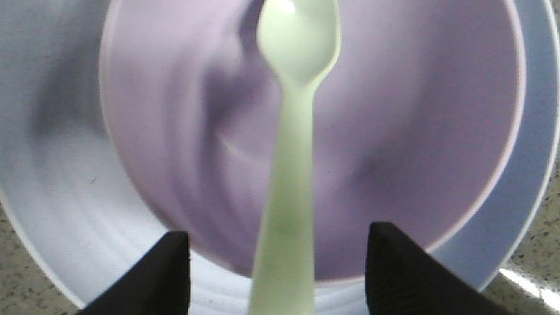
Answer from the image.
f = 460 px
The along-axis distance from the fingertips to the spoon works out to 6.7 cm.
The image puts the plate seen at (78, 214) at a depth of 17.6 cm.
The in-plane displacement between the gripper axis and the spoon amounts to 0.9 cm to the right and 4.7 cm up.
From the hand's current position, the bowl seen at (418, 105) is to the right.
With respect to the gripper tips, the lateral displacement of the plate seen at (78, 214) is 7.5 cm to the left.
